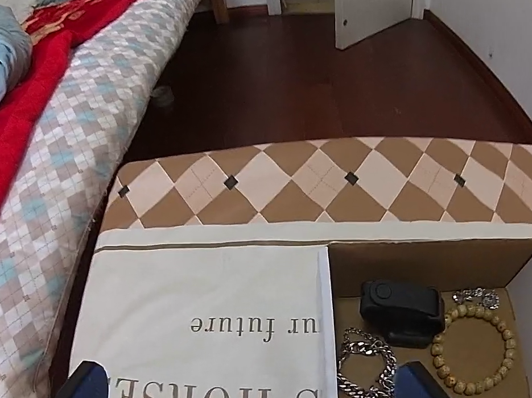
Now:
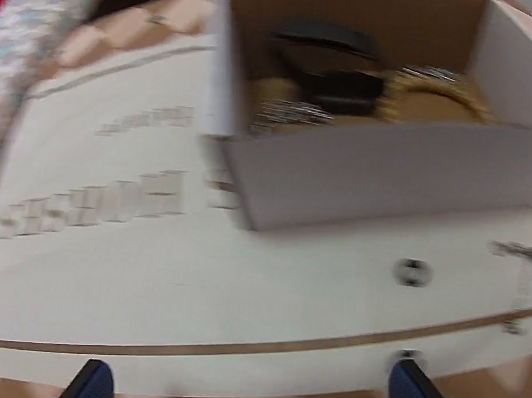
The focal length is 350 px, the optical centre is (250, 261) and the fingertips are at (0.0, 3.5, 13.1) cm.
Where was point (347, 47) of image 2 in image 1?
[422, 312]
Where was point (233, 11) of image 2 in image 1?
[330, 258]
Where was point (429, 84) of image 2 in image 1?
[476, 312]
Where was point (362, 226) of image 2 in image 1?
out of view
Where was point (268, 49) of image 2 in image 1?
[353, 284]
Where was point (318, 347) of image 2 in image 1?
out of view
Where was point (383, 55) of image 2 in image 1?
[443, 284]
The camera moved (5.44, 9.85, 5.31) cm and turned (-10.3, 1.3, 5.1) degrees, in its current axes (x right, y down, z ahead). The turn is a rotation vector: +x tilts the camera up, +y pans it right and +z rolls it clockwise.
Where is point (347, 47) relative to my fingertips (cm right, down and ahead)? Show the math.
In image 1: (422, 312)
Lens distortion: too large to triangulate
Depth ≈ 15.4 cm
Right of the camera ≈ 5.2 cm
Down from the camera ≈ -11.3 cm
From the fingertips = (right, down, depth) − fingertips = (5.2, -11.3, 15.4) − (0.0, 3.5, 13.1) = (5.2, -14.8, 2.3) cm
Is that point where the fingertips would close? no
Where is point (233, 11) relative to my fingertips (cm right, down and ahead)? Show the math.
In image 1: (330, 258)
Lens distortion: too large to triangulate
Depth ≈ 16.3 cm
Right of the camera ≈ -1.0 cm
Down from the camera ≈ -14.4 cm
From the fingertips = (right, down, depth) − fingertips = (-1.0, -14.4, 16.3) − (0.0, 3.5, 13.1) = (-1.0, -17.9, 3.2) cm
Is that point where the fingertips would close? no
